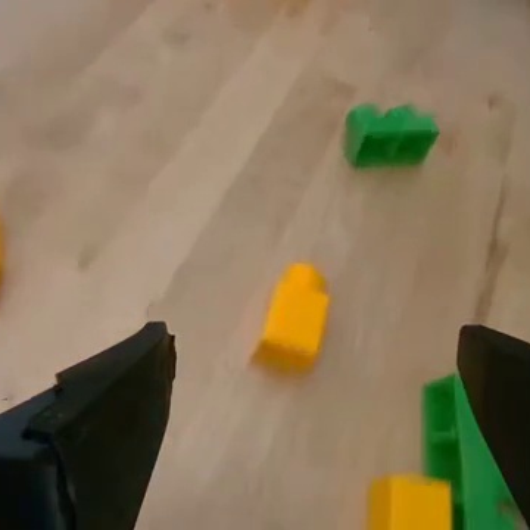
hand lateral shift for the small yellow block at 408,498 (centimetres): right: 5.7
Camera frame vertical offset sign from the gripper's centerline for the small yellow block at 408,498: down
forward fingertip travel left to the small yellow block at 408,498 (centimetres): 8.4
